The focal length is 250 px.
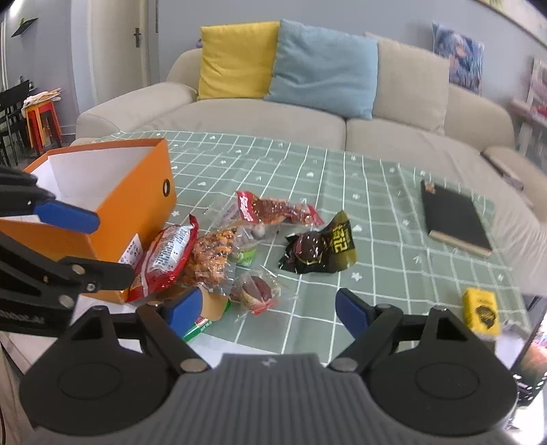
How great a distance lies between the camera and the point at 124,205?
0.817 feet

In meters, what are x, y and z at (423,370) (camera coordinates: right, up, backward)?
(0.038, -0.035, -0.049)

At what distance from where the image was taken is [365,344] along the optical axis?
0.065m

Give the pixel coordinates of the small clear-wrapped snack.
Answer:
(255, 291)

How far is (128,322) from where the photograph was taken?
7.9 centimetres

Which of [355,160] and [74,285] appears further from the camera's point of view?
[355,160]

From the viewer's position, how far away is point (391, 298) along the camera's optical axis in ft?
0.918

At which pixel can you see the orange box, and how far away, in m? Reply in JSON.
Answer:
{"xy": [113, 192], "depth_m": 0.224}

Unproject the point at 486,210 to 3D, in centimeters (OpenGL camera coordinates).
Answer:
(56.5, 5.4, -49.3)

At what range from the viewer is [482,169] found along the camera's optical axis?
2.041ft

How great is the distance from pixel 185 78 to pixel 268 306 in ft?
4.341

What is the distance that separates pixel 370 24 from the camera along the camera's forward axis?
0.916 m

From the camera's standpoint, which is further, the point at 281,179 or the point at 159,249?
the point at 281,179

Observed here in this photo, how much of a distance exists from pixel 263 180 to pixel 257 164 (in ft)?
0.226

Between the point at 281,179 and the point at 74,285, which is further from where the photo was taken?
the point at 281,179

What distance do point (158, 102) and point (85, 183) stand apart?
2.351 ft

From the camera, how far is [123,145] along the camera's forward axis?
0.343m

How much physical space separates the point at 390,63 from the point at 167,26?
53.07 inches

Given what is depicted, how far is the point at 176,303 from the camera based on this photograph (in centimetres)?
10.1
